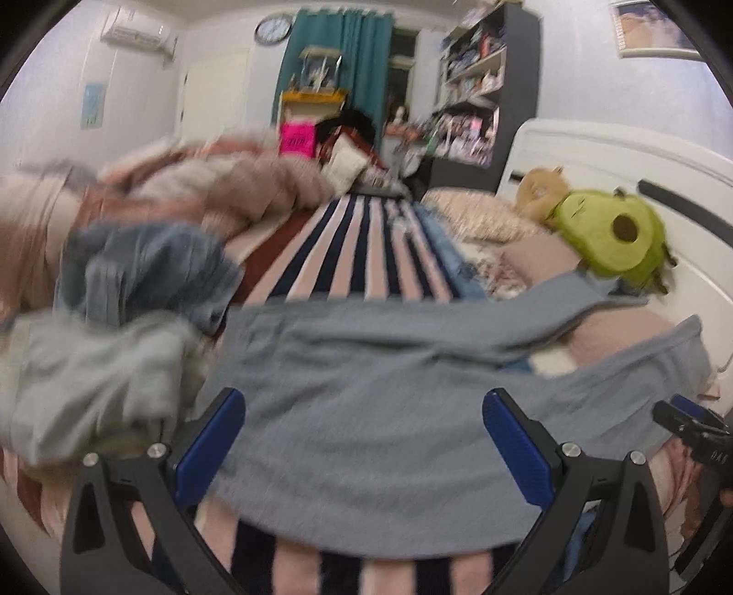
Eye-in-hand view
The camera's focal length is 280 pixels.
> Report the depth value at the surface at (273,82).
84.1 in
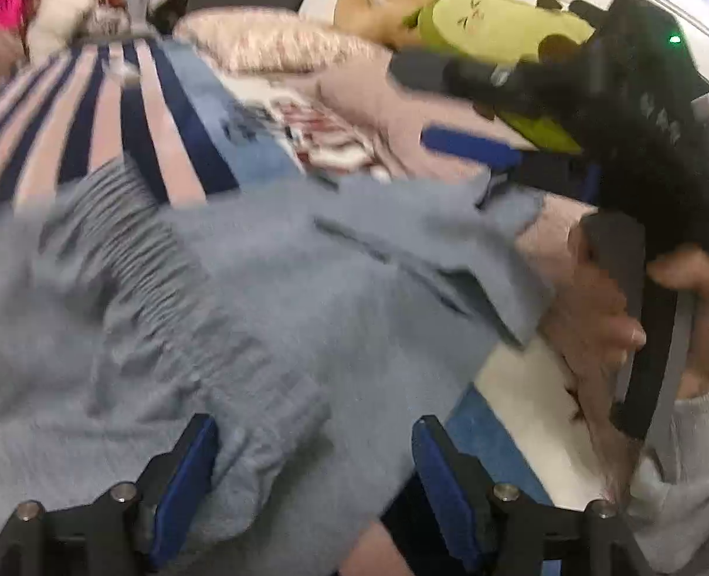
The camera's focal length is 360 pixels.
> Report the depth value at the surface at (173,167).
11.0 in
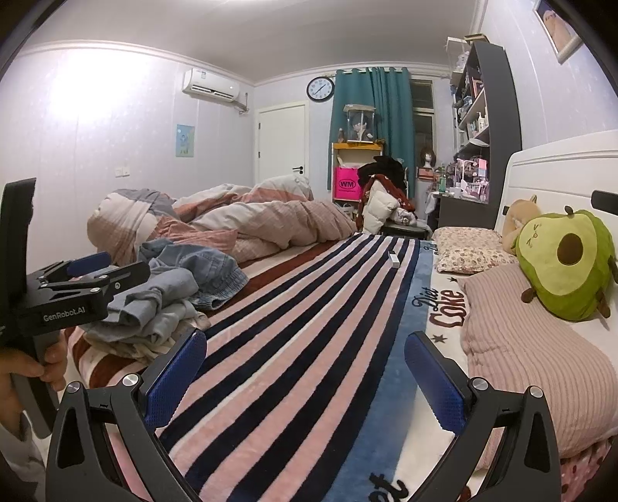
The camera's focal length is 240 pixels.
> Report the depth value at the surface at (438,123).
88.9 in
